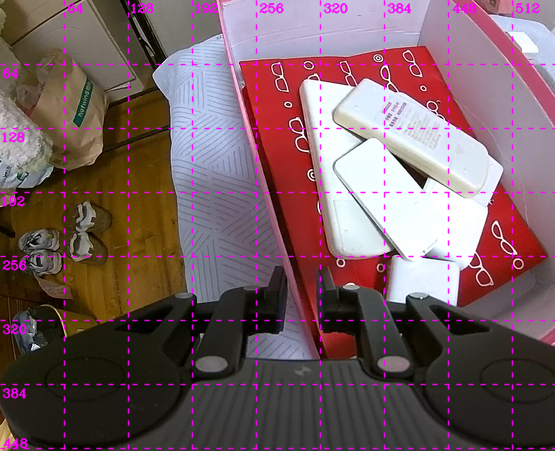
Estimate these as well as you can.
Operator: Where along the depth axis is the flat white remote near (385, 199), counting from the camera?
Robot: It's roughly 19.6 cm from the lens.
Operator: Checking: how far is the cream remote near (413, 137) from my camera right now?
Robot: 20.2 cm.
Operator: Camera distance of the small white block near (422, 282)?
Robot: It's roughly 18.2 cm from the lens.
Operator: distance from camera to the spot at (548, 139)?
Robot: Close to 15.5 cm.
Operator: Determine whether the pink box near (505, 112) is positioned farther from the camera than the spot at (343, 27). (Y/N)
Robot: N
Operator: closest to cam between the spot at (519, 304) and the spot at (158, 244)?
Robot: The spot at (519, 304) is closer to the camera.
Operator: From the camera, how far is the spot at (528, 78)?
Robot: Roughly 15.4 cm.
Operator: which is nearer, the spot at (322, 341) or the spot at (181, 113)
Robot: The spot at (322, 341) is nearer the lens.
